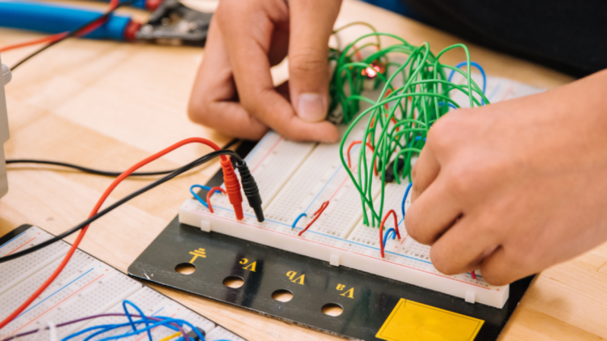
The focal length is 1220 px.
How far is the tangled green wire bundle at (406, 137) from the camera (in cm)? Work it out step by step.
Edges: (376, 31), (376, 227)
Physical span ≈ 10.0 cm
Apparent span = 227 - 31 = 196 px
Depth = focal length · physical span / apparent span = 1220 · 10.0 / 196 = 62.2 cm
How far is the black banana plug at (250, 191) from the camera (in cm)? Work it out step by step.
Edges: (242, 160), (260, 221)
Physical span ≈ 3.0 cm
Apparent span = √((260 - 242)² + (221 - 160)²) = 64 px
Depth = focal length · physical span / apparent span = 1220 · 3.0 / 64 = 57.2 cm
